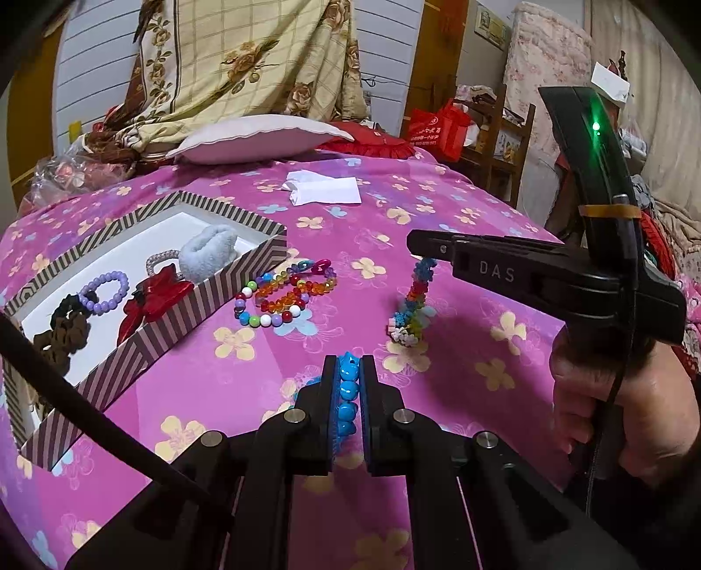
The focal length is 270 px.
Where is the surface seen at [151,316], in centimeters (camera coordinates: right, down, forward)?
(-13.0, 1.4, 14.0)

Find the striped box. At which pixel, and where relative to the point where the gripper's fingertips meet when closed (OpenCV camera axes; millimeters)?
(245, 272), offset (-96, -55, 103)

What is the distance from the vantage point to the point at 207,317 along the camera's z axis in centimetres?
20.9

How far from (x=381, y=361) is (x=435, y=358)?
0.05 metres

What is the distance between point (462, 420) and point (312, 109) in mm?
1148

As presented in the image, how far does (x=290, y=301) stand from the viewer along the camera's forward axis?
0.761 feet

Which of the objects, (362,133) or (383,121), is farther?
(383,121)

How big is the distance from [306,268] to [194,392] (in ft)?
0.52

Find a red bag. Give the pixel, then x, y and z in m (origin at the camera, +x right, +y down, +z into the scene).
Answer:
(440, 127), at (0.450, -0.836, 1.107)

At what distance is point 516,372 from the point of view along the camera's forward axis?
210mm

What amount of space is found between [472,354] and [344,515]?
0.17m

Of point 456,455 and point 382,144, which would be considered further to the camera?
point 382,144

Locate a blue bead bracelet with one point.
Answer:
(348, 394)

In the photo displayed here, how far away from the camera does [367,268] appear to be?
0.980 ft

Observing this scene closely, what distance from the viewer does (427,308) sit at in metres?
0.26

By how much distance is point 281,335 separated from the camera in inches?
8.36

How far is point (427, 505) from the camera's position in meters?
0.04

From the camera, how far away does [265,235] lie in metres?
0.28

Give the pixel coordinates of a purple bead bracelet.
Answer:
(105, 291)

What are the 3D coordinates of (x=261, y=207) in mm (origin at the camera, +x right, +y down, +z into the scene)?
(-141, -138, 394)

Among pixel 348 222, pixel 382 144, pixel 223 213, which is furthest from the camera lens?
pixel 382 144
